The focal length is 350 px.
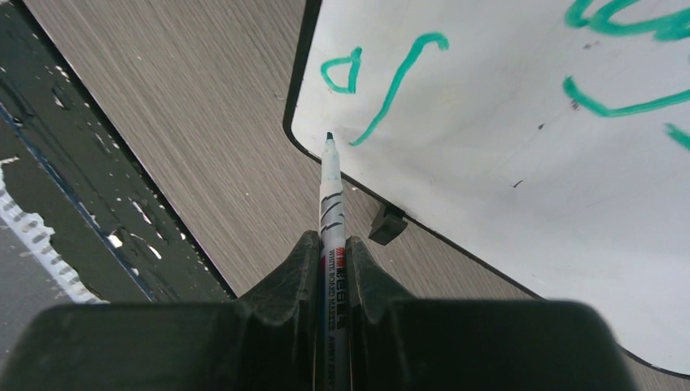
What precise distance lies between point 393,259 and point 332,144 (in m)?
0.124

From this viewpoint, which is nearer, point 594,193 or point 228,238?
point 594,193

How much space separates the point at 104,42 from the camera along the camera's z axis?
0.766 feet

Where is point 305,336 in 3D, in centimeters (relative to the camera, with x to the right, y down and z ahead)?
(-0.8, 3.1, 8.0)

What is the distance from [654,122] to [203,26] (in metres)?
0.235

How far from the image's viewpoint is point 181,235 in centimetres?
27.2

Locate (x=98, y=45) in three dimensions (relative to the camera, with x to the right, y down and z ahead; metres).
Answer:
(-0.164, -0.104, 0.234)

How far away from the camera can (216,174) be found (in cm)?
25.4

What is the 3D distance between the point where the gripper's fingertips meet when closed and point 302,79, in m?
0.076

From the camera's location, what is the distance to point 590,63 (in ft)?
0.311

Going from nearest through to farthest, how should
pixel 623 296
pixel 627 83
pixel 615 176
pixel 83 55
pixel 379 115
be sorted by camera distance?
pixel 627 83 < pixel 615 176 < pixel 379 115 < pixel 623 296 < pixel 83 55

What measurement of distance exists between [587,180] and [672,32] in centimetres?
5.8

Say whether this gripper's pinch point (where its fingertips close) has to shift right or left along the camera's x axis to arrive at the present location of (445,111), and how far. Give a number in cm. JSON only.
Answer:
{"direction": "right", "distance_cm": 4.3}

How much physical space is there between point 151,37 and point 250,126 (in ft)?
0.279

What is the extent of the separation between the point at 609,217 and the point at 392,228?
10.8cm

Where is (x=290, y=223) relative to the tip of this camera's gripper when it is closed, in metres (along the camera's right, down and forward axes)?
(-0.034, -0.001, 0.110)

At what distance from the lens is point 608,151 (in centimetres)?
11.4

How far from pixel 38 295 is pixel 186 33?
26.1 cm

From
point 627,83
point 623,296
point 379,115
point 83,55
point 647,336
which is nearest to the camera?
point 627,83

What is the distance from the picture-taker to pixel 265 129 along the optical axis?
240mm

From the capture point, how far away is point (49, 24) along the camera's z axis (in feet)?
0.766

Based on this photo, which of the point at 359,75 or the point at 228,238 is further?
the point at 228,238

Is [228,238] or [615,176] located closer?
[615,176]

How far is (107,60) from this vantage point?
23.7 cm

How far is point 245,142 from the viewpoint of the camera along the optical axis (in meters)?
0.245

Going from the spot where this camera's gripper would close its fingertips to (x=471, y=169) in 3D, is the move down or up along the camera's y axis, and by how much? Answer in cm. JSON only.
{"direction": "up", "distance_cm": 3.2}

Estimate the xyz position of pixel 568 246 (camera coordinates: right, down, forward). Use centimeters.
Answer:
(10.8, 2.2, 16.6)
